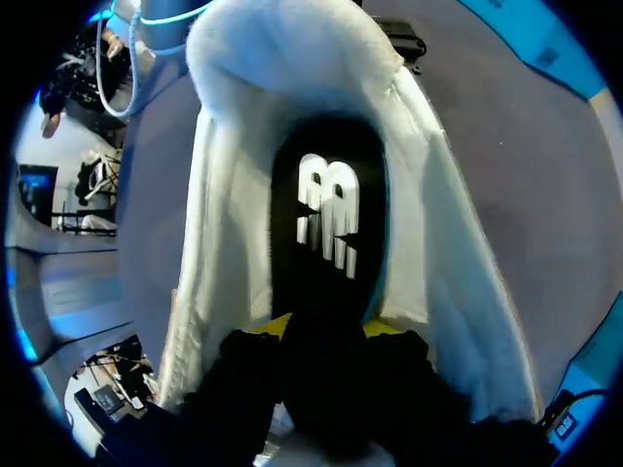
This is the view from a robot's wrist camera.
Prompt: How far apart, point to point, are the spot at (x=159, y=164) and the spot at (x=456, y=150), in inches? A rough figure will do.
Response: 12 inches

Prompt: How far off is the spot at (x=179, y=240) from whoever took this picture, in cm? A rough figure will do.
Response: 16 centimeters

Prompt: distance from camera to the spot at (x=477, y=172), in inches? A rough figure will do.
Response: 4 inches

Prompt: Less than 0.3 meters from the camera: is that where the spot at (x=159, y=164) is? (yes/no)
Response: yes

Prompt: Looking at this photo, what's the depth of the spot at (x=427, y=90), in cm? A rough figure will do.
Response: 12 centimeters

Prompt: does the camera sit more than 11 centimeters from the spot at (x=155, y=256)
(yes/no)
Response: yes

